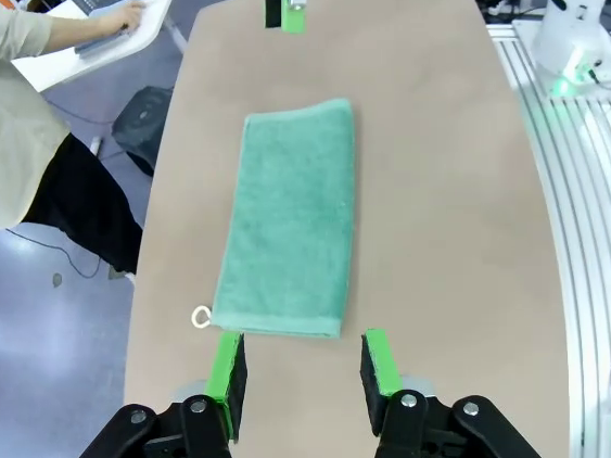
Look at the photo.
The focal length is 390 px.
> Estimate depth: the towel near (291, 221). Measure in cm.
52.4
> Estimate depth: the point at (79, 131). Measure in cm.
215.7
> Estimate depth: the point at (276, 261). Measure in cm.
50.8
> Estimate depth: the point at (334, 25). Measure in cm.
66.5
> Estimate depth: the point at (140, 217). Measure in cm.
175.3
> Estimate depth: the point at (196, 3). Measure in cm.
225.8
